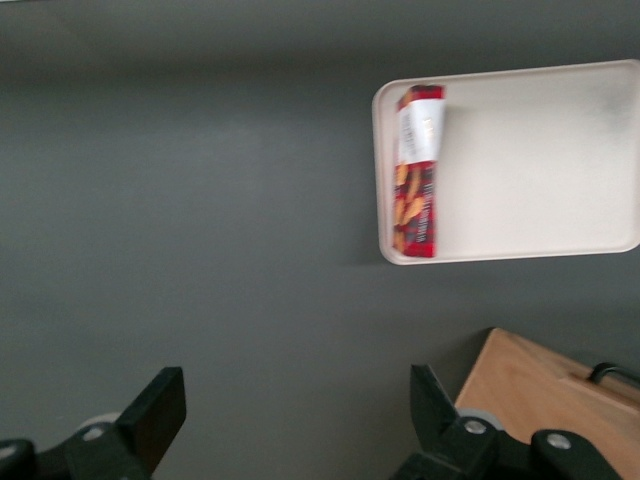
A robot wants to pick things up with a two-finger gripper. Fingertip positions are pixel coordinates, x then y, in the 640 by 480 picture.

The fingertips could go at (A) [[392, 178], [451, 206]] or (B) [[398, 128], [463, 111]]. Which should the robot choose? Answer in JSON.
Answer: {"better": "A", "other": "off_balance"}

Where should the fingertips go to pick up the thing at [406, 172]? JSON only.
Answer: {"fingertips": [[392, 149], [447, 178]]}

